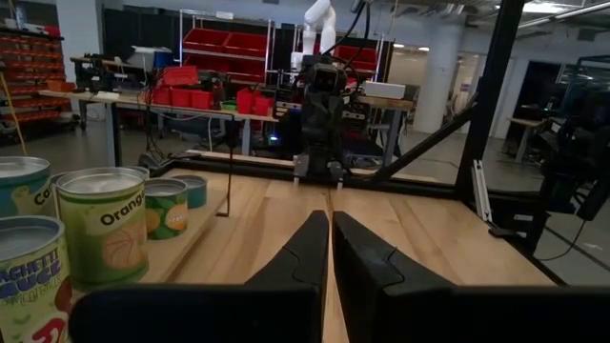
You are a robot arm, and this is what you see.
depth check: point <116, 16> beyond point <319, 208>?
Options: No | Yes

Yes

I want the one farther from the camera, point <290, 272> or point <380, 112>.
Options: point <380, 112> | point <290, 272>

point <380, 112>

point <437, 204> further than 50 cm from cam
Options: Yes | No

Yes

hey which is further back, point <416, 257> or point <110, 266>
Options: point <416, 257> | point <110, 266>

point <416, 257>

